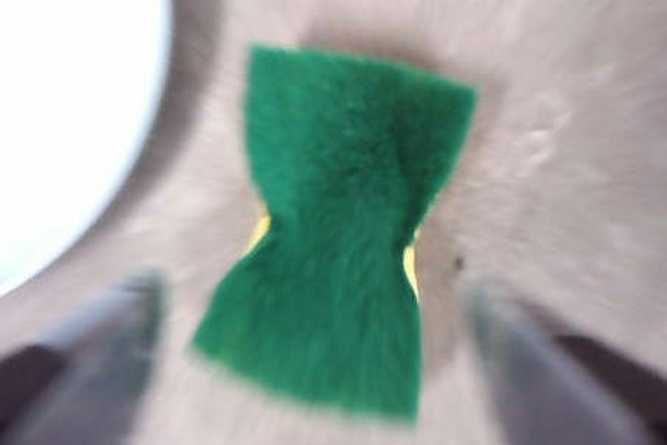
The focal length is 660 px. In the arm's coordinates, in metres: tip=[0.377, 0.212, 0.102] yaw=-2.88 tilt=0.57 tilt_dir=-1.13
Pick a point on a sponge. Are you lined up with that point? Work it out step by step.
Sponge: at (357, 137)
Going straight down, the gripper lands at: (337, 282)
Error right in the image ≈ 0.006 m
Error up in the image ≈ 0.040 m
Image right, in the arm's axes = (cos(yaw), sin(yaw)) = (cos(-2.88), sin(-2.88)) = (-0.966, -0.259)
Image up, in the arm's axes = (-sin(yaw), cos(yaw)) = (0.259, -0.966)
Move = error right · image right + error up · image up = 0.006 · (-0.966, -0.259) + 0.040 · (0.259, -0.966) = (0.005, -0.040) m
Goal = tip + move = (0.377, 0.212) + (0.005, -0.040) = (0.382, 0.172) m
Length of the move = √(0.005² + (-0.040)²) = 0.040 m
Lined up (within 0.02 m)? 0.040 ≥ 0.02, so no
